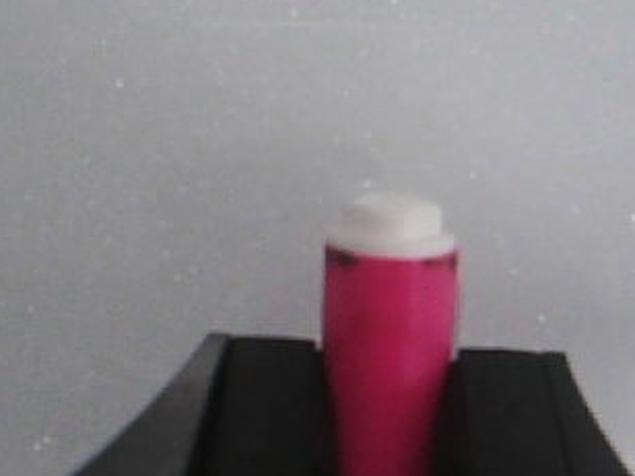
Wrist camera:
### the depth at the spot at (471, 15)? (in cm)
I'd estimate 12.2 cm.

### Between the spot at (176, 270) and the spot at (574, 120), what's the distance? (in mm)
They're about 53 mm apart.

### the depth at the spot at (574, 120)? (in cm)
Approximately 12.3 cm.

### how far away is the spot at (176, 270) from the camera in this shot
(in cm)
Its depth is about 12.9 cm.

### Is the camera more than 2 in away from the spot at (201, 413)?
Yes.

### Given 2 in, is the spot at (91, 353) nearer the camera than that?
No.

